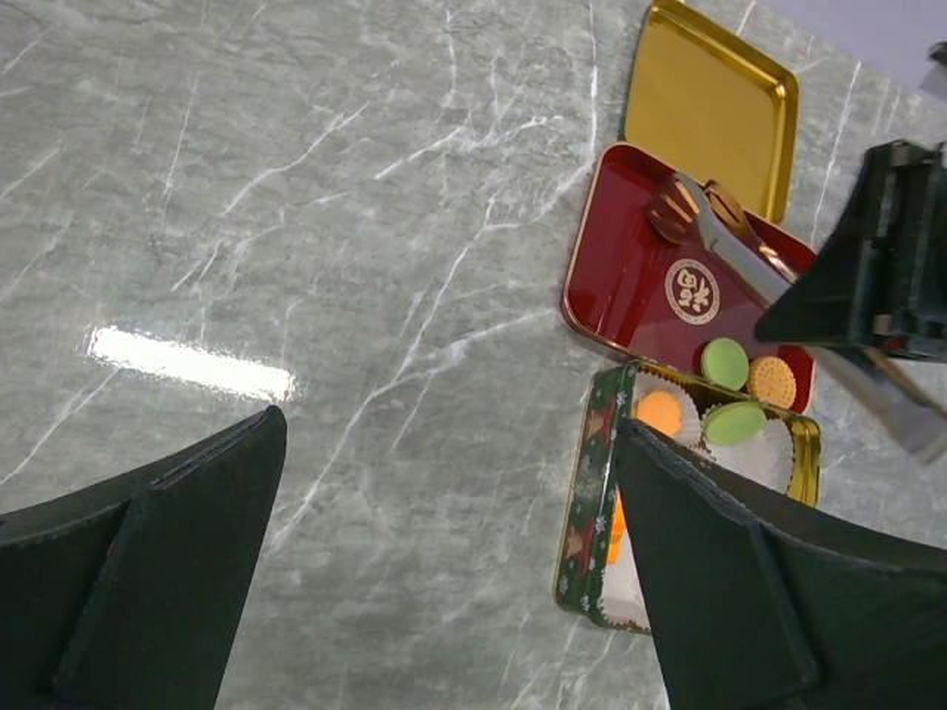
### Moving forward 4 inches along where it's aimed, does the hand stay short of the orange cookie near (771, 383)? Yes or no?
Yes

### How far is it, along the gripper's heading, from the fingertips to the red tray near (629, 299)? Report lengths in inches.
~9.5 inches

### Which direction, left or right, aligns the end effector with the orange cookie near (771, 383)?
Right

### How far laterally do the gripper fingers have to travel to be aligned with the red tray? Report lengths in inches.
Right by 4.9 inches

